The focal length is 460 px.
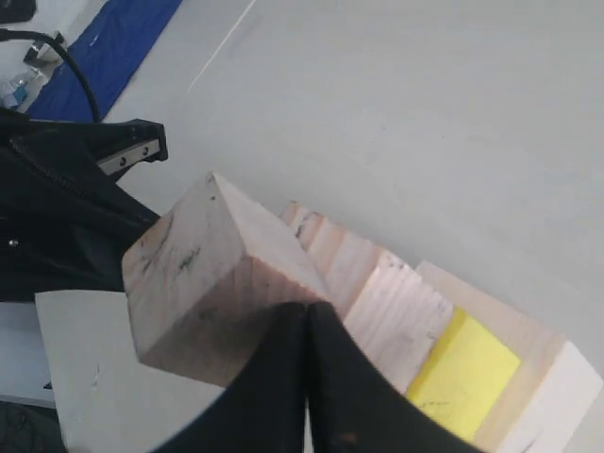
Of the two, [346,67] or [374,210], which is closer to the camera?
[374,210]

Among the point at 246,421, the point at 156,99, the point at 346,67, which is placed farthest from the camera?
the point at 156,99

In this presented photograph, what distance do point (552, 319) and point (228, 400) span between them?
25.5 centimetres

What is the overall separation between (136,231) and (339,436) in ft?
0.49

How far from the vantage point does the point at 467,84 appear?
40.0 cm

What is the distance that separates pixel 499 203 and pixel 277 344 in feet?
0.91

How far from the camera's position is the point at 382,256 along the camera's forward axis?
0.455ft

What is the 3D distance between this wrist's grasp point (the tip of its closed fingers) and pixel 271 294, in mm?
16

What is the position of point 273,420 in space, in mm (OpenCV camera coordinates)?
(-4, 31, 68)

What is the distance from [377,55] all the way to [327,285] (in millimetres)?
409

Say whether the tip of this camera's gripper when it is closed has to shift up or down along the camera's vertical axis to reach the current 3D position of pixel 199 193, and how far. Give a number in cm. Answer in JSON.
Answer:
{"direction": "up", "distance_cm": 3.8}

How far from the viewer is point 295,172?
49.2 cm

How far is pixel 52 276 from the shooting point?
19.0 cm

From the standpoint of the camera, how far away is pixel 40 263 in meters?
0.19

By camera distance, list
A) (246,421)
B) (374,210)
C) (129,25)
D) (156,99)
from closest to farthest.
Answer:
(246,421) → (374,210) → (156,99) → (129,25)

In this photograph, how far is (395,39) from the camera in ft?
1.62

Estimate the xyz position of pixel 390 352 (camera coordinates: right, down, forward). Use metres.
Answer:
(0.029, 0.047, 0.153)

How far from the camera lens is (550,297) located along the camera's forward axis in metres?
0.28

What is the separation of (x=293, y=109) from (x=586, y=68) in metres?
0.30

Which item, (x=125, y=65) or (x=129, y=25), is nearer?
(x=125, y=65)

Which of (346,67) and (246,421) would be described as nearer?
(246,421)

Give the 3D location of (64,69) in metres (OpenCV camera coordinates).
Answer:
(-0.727, -0.430, 1.450)

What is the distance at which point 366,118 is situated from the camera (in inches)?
18.18

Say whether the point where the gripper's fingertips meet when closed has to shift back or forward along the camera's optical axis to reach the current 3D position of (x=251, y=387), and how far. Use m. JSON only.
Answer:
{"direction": "back", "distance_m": 0.042}

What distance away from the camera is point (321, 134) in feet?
1.62

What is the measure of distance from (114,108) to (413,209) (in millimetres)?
800

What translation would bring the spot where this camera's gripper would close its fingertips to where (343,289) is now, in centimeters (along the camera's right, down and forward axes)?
(1.2, -0.9, 2.0)
